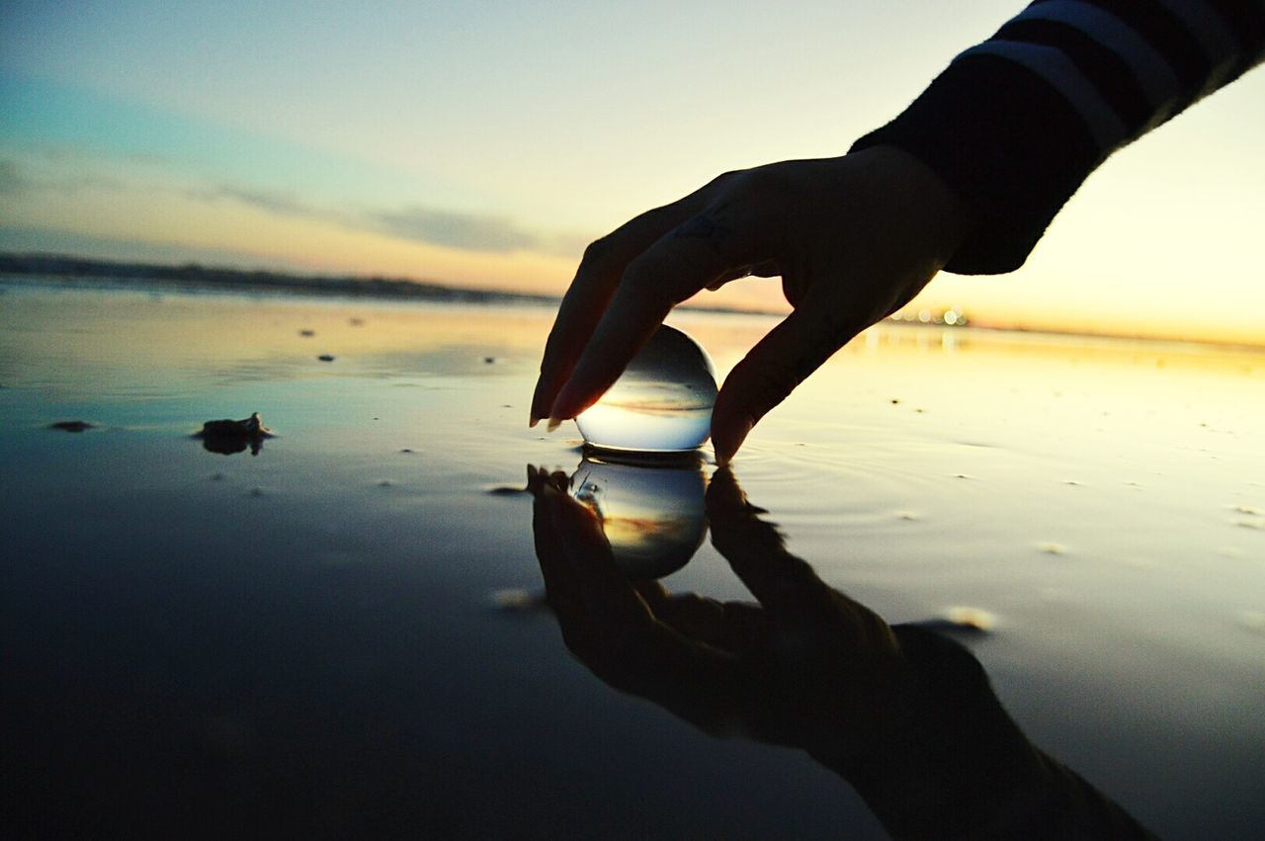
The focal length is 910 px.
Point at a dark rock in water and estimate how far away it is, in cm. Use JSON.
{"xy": [234, 435], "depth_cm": 55.2}
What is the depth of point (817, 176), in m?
0.366
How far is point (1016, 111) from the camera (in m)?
0.356
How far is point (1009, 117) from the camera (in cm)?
35.7
